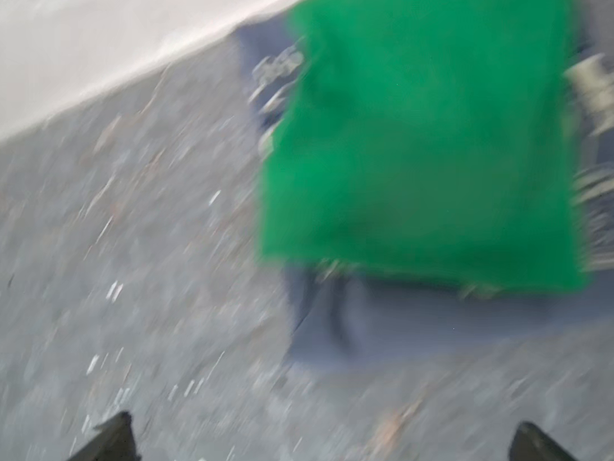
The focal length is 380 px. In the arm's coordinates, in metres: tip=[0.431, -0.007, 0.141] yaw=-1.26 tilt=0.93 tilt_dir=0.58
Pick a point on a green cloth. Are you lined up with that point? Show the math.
Green cloth: at (406, 129)
Where the gripper would land if lowered vertically: (403, 416)
Error right in the picture: about 0.022 m
Error up in the picture: about 0.131 m
Picture right, in the arm's axes = (cos(yaw), sin(yaw)) = (cos(-1.26), sin(-1.26)) = (0.306, -0.952)
Picture up, in the arm's axes = (-sin(yaw), cos(yaw)) = (0.952, 0.306)
Move = error right * picture right + error up * picture up = 0.022 * (0.306, -0.952) + 0.131 * (0.952, 0.306) = (0.131, 0.019) m
Goal = tip + move = (0.431, -0.007) + (0.131, 0.019) = (0.562, 0.012) m
Length of the move = sqrt(0.131^2 + 0.019^2) = 0.132 m
Lined up (within 0.02 m)? 0.132 >= 0.02, so no
